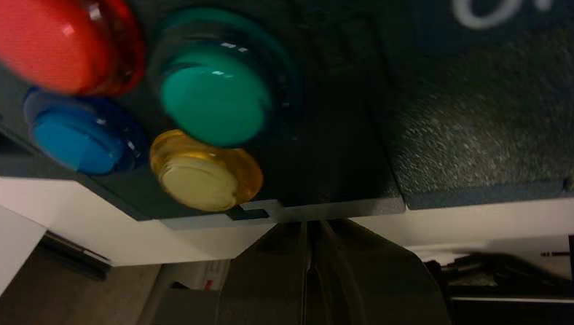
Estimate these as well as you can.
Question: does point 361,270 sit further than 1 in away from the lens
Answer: yep

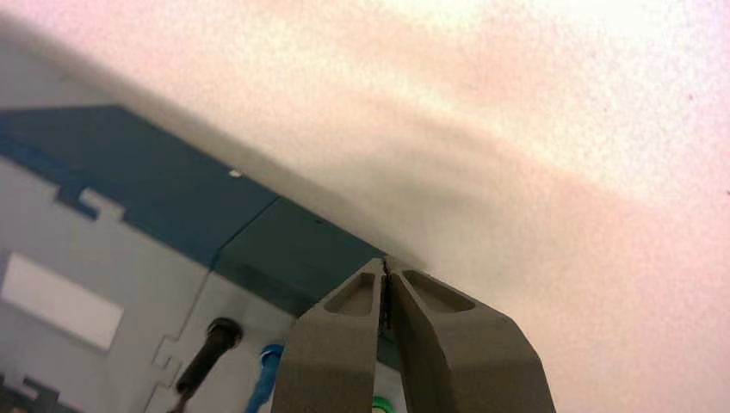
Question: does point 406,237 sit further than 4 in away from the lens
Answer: yep

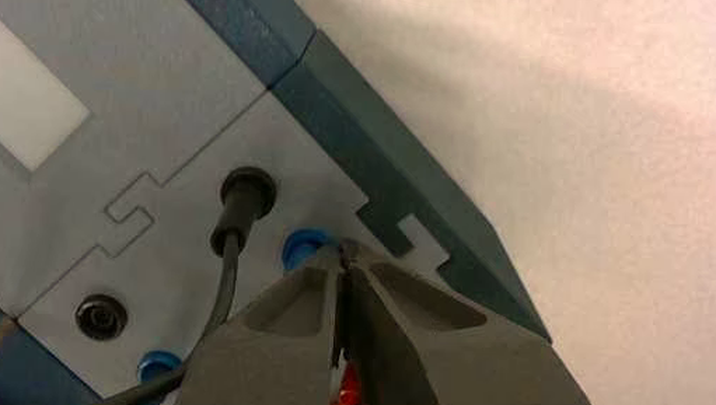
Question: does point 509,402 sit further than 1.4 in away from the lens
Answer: yep

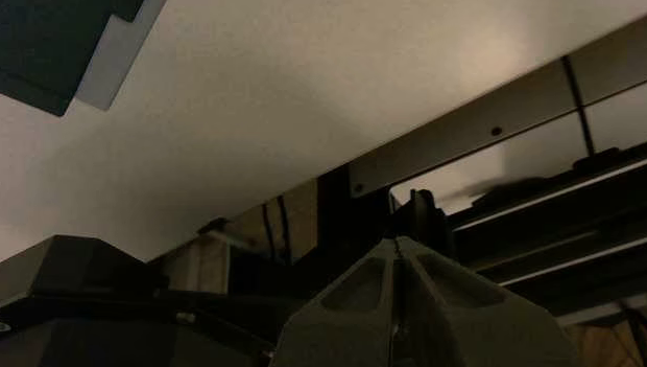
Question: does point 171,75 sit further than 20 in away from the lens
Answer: nope

